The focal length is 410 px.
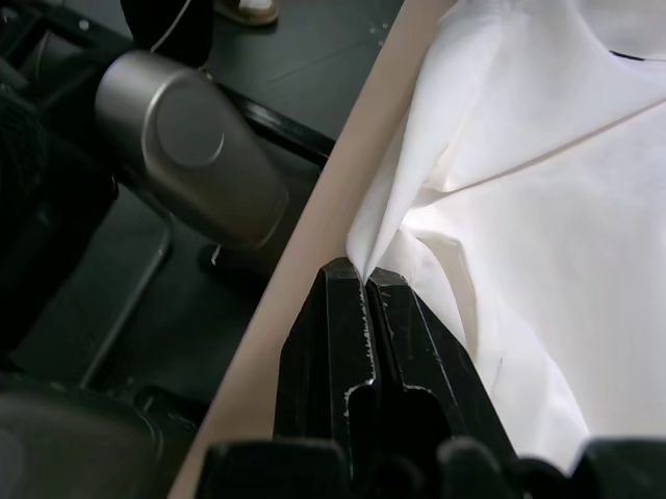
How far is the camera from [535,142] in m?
0.129

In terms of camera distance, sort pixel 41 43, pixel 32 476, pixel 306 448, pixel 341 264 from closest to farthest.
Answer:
pixel 306 448 → pixel 341 264 → pixel 32 476 → pixel 41 43

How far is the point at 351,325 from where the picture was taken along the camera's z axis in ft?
0.221

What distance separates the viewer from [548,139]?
131 millimetres

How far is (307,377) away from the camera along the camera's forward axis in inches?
2.40

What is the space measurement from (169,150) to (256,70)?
0.822 meters

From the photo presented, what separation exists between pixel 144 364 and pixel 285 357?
870 mm

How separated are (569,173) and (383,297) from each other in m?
0.092

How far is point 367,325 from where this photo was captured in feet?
0.224

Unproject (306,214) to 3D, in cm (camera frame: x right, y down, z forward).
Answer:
(-0.7, -1.1, 13.3)

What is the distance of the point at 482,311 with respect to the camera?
0.338 ft

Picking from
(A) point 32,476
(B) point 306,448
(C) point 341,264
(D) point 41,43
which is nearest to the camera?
(B) point 306,448

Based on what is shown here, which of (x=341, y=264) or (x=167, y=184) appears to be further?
(x=167, y=184)

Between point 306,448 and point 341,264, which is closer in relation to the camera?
point 306,448

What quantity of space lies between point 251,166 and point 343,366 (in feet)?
0.924

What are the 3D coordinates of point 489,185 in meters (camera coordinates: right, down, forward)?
(0.049, -0.019, 0.124)

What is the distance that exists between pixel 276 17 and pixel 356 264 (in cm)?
112.1

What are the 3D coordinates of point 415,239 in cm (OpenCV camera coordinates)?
(2.2, -0.2, 10.5)

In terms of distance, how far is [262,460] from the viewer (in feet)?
0.160

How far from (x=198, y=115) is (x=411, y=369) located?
0.872 feet

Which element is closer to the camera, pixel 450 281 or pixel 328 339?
pixel 328 339

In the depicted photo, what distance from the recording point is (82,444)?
263 mm

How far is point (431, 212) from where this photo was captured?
11.3 cm
